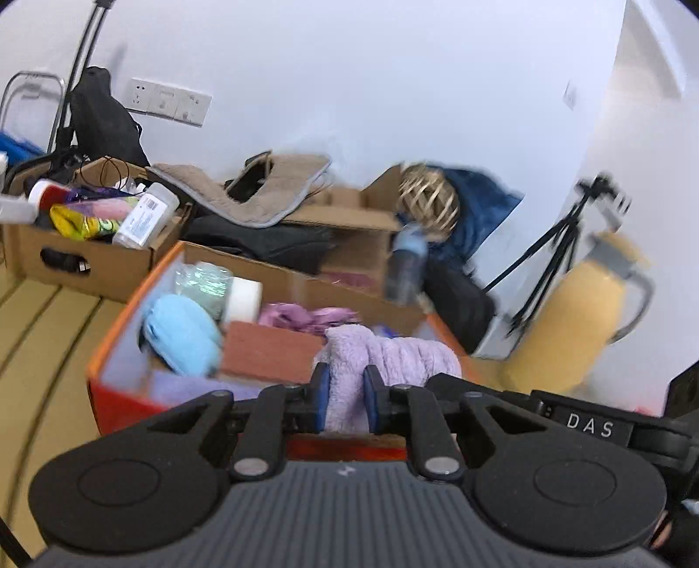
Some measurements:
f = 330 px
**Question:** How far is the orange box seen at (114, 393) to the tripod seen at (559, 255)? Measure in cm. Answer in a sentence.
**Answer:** I'd say 111.9 cm.

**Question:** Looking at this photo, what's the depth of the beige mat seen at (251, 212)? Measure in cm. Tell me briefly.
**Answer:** Looks like 44.6 cm.

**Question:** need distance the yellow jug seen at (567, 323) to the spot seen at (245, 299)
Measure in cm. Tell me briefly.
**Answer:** Roughly 44.3 cm.

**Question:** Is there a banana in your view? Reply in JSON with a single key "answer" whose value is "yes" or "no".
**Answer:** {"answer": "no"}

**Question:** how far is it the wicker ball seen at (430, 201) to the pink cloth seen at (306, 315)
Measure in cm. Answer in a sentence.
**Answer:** The distance is about 60.3 cm.

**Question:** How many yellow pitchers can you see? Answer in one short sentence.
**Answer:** I can see one yellow pitcher.

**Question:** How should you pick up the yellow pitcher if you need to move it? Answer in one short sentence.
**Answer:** Grip it firmly by its handle and keep it upright in case there is liquid inside.

